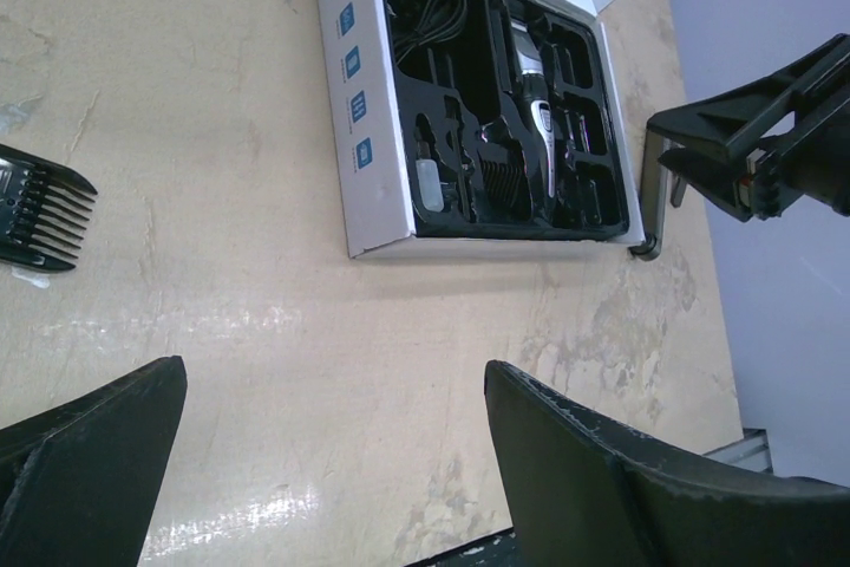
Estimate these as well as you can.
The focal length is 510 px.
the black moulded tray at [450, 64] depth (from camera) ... 37.2 cm
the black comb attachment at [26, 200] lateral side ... left
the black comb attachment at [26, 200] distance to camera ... 22.0 cm
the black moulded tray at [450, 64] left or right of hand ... right
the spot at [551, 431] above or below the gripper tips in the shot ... below
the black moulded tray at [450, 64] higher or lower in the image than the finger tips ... higher
